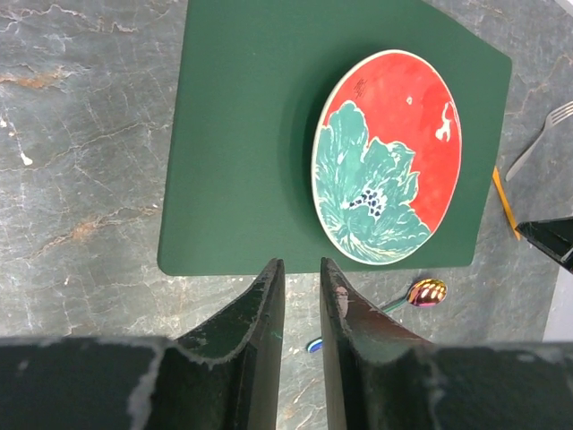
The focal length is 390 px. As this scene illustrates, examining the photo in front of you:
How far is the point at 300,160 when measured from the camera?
363 millimetres

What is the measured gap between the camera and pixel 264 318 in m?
0.089

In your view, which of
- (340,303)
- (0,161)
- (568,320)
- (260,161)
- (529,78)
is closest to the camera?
(340,303)

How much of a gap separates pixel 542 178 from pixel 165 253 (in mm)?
626

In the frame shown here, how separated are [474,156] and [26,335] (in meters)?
0.522

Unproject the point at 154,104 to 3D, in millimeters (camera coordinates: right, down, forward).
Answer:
(-96, -81, 287)

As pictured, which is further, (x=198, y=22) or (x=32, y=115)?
(x=198, y=22)

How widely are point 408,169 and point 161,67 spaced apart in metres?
0.274

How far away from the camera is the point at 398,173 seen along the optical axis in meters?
0.419

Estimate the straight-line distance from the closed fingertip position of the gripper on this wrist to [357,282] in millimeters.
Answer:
300

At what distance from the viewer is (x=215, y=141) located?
316 mm

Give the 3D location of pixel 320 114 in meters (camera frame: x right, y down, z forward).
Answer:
(0.032, -0.095, 0.365)

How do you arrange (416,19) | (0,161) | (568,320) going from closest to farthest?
(0,161) < (416,19) < (568,320)

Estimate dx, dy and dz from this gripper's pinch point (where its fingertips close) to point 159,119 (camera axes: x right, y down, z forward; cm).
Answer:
(-9.9, -9.0, 14.2)

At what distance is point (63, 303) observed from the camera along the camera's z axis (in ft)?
0.918

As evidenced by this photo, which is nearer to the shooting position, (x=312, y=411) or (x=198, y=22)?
(x=198, y=22)

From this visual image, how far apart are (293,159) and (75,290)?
0.669 feet

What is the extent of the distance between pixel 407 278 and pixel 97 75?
395 mm

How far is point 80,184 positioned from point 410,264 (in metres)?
0.372

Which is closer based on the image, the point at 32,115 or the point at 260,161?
the point at 32,115

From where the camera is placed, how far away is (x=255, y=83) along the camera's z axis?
12.81 inches

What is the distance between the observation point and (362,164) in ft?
1.276

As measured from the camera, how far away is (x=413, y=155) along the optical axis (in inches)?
16.81

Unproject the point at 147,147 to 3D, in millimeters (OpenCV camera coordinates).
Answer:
(-102, -50, 291)

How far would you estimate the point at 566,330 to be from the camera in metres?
0.746

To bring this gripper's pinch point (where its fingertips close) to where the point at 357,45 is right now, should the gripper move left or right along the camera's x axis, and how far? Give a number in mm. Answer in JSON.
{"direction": "right", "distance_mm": 64}

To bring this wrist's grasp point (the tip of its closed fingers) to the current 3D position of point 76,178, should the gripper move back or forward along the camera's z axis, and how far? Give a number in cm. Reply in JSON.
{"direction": "forward", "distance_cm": 12.1}
